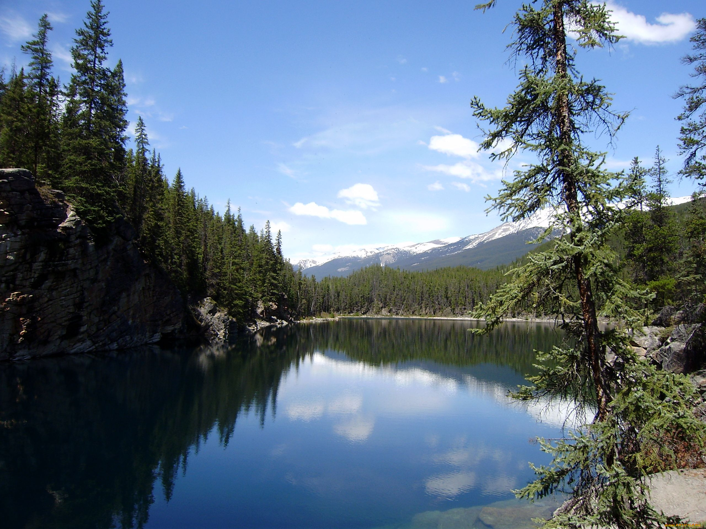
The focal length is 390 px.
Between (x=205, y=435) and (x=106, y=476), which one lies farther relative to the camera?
(x=205, y=435)

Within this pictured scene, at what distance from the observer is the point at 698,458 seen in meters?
11.2

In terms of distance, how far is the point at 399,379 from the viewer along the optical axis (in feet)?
130

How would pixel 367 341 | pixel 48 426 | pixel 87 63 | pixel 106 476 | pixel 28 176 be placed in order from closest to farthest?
1. pixel 106 476
2. pixel 48 426
3. pixel 28 176
4. pixel 87 63
5. pixel 367 341

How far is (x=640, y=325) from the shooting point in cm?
646

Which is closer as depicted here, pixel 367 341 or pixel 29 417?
pixel 29 417

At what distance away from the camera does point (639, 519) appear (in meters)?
5.86

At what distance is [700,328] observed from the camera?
18641 mm

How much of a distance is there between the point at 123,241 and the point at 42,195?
407 inches

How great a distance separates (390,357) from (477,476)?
38314 millimetres

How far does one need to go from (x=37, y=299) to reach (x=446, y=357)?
4619cm

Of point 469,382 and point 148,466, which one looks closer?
point 148,466

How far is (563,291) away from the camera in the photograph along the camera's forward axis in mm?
7953

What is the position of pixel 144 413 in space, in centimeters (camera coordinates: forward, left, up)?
(2503, 1335, -954)

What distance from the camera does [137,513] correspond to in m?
13.6

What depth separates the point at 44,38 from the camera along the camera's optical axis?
41.6 metres

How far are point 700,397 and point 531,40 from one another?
7.51m

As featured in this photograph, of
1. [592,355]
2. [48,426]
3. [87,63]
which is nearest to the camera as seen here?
[592,355]

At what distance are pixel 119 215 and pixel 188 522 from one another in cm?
3901

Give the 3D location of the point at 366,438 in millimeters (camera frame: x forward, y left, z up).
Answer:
(22156, -790, -9864)

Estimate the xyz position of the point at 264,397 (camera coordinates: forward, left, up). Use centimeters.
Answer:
(3053, 695, -1045)

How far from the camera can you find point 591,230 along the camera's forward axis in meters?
7.07

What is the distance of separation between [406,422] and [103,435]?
17384mm
